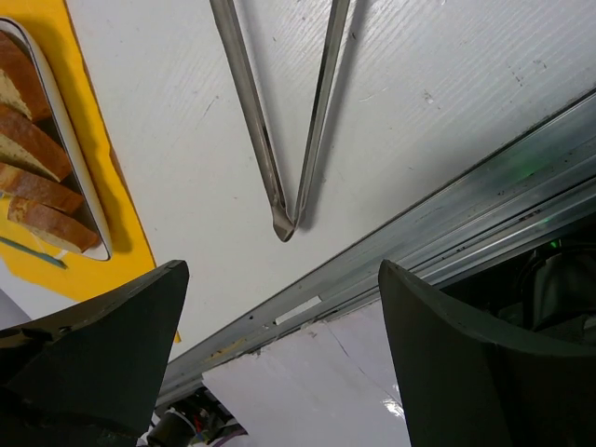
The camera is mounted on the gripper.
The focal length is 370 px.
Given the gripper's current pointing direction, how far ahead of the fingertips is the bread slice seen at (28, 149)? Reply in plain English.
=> Roughly 18.8 cm.
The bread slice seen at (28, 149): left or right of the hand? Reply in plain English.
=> Left, no doubt.
